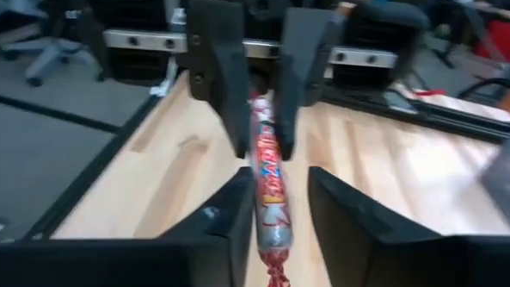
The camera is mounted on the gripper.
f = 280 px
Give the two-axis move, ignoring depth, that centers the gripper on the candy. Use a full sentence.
In the plane perpendicular to the gripper's axis, the tool must move to align with the candy by 0.6cm left and 0.2cm down.

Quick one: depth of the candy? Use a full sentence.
The candy appears at a camera distance of 8.6cm.

